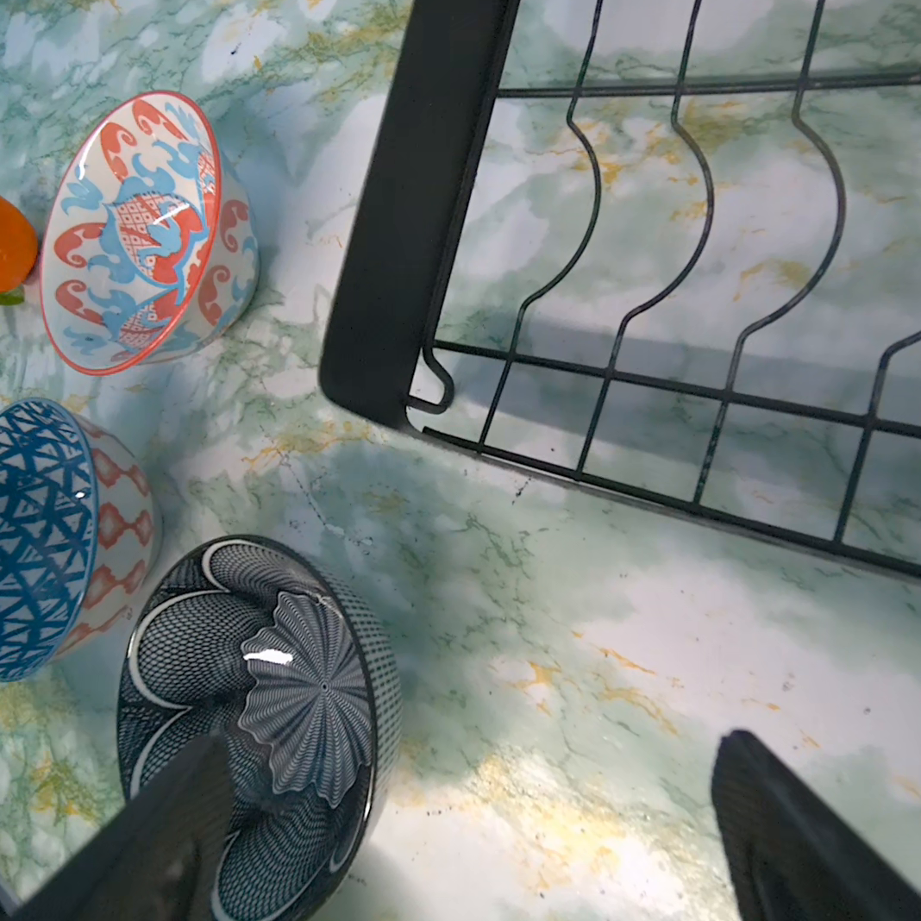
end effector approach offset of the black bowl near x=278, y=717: 9.7 cm
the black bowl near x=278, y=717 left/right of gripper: left
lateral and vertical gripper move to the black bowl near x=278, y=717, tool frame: left: 7.2 cm / down: 10.9 cm
